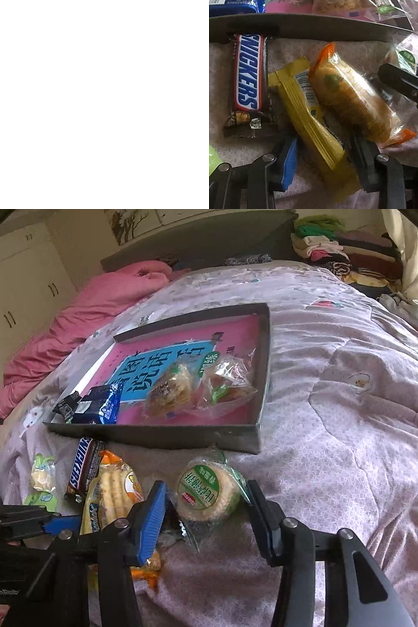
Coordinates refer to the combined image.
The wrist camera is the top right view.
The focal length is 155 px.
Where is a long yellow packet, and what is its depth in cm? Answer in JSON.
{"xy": [311, 117], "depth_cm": 9.6}
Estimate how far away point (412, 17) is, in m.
0.243
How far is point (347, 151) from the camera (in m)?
0.095
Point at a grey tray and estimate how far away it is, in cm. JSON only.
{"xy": [306, 27], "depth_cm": 11.4}
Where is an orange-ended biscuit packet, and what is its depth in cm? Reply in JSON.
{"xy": [351, 97], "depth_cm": 9.9}
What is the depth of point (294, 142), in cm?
9.4
